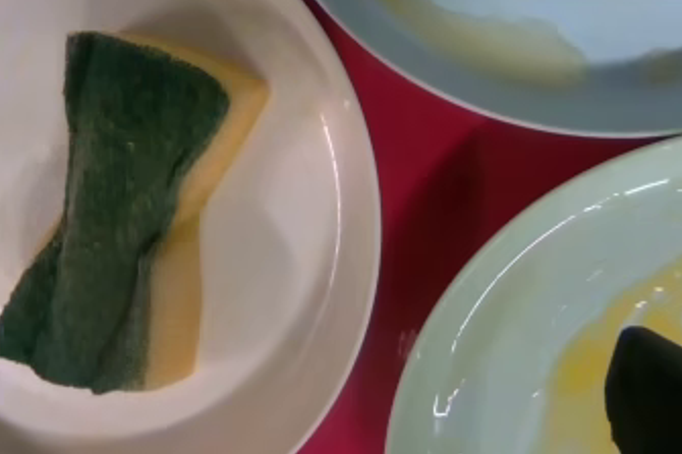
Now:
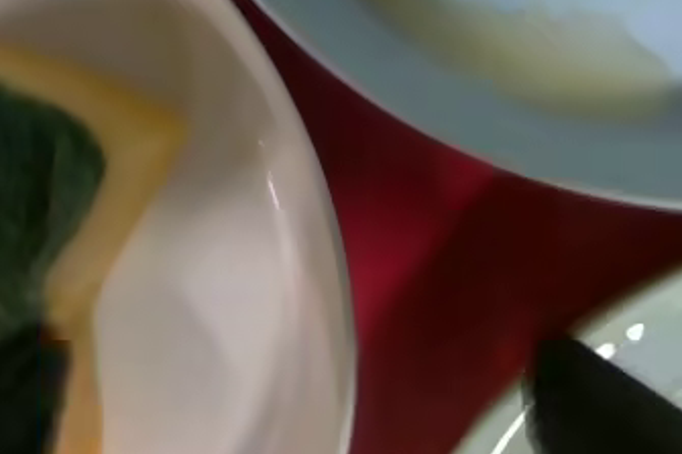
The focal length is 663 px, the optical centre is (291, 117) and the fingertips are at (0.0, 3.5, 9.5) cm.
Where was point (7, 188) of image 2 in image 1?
[168, 118]
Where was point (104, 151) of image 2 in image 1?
[229, 95]
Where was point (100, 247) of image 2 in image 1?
[213, 169]
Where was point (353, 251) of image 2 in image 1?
[380, 175]
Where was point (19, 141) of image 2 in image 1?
[178, 88]
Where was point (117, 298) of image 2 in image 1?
[217, 212]
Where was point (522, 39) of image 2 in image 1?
[490, 35]
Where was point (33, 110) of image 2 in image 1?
[187, 70]
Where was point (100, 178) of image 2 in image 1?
[225, 112]
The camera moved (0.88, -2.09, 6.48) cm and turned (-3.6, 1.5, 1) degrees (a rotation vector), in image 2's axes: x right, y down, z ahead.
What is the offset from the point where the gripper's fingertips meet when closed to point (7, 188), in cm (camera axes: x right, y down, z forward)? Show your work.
In image 1: (168, 118)
Lens distortion: small
Without the rotation = (168, 118) rotated by (3.6, -1.5, -1) degrees = (149, 79)
Shift in x = 149 - 7 = 142 px
Pixels from centre = 149 - 291 = -142 px
Depth = (focal length * move right - pixels from centre * move ahead) / shift = (663 * 0.88 - (-142) * 6.48) / 142 = (583.44 - (-920.16)) / 142 = 1503.6 / 142 = 10.6 cm
Right of the camera = (x - centre x) * depth / focal length = (7 - 291) * 10.6 / 663 = -4.5 cm
Down from the camera = (y - centre y) * depth / focal length = (188 - 117) * 10.6 / 663 = 1.1 cm
Offset = (right, down, depth) - fingertips = (-4.5, 1.1, 10.6) - (0.0, 3.5, 9.5) = (-4.5, -2.4, 1.1) cm
Between the fingers? no
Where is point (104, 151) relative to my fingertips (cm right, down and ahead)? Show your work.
In image 1: (229, 95)
Lens distortion: small
Without the rotation = (229, 95) rotated by (3.6, -1.5, -1) degrees = (210, 54)
Shift in x = 210 - 104 = 106 px
Pixels from centre = 210 - 291 = -81 px
Depth = (focal length * move right - pixels from centre * move ahead) / shift = (663 * 0.88 - (-81) * 6.48) / 106 = (583.44 - (-524.88)) / 106 = 1108.32 / 106 = 10.5 cm
Right of the camera = (x - centre x) * depth / focal length = (104 - 291) * 10.5 / 663 = -3.0 cm
Down from the camera = (y - centre y) * depth / focal length = (151 - 117) * 10.5 / 663 = 0.5 cm
Offset = (right, down, depth) - fingertips = (-3.0, 0.5, 10.5) - (0.0, 3.5, 9.5) = (-3.0, -3.0, 1.0) cm
Between the fingers? no
